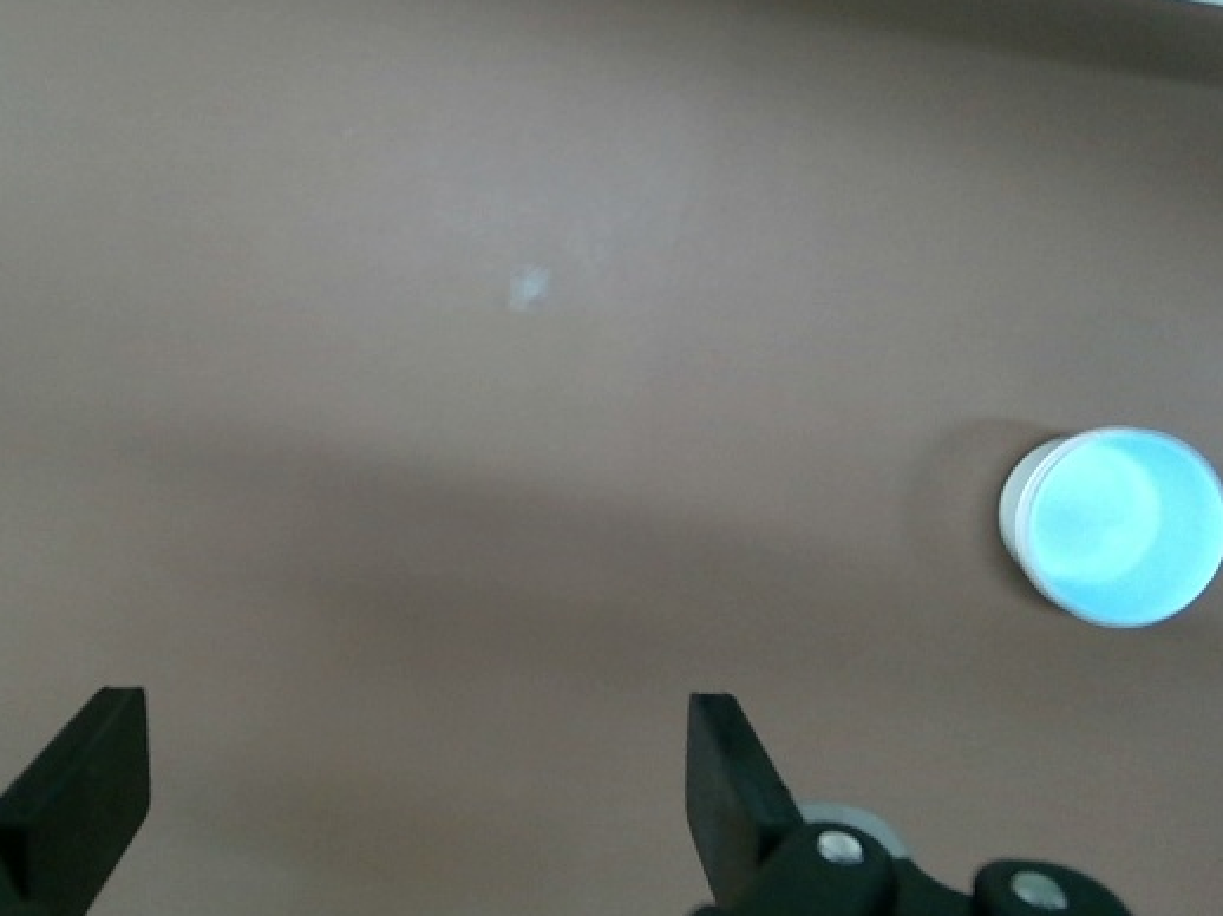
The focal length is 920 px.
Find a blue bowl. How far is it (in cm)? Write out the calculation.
Location: (1122, 532)
Edges: (1112, 428), (1112, 626)
Apparent size = 626 - 428 = 198 px
Real size ~ 12.8 cm
Depth = focal length * real size / apparent size = 920 * 12.8 / 198 = 59.5 cm
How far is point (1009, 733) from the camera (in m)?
0.615
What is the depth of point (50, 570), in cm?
64.0
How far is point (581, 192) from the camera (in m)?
0.612
